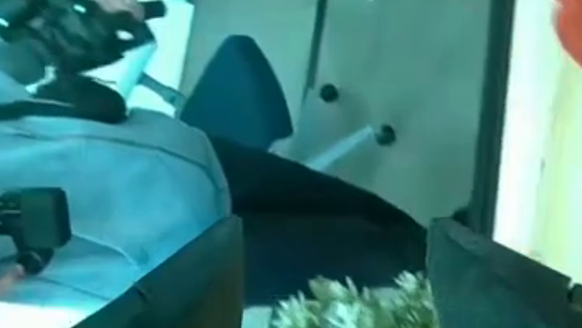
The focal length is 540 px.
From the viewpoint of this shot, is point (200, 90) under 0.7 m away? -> no
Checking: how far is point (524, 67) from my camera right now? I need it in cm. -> 36.0 cm
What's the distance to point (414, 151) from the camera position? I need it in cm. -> 158.1 cm
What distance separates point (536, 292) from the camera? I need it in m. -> 0.072 m
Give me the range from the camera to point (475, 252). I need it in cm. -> 8.6 cm
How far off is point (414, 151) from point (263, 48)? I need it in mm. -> 1214 mm
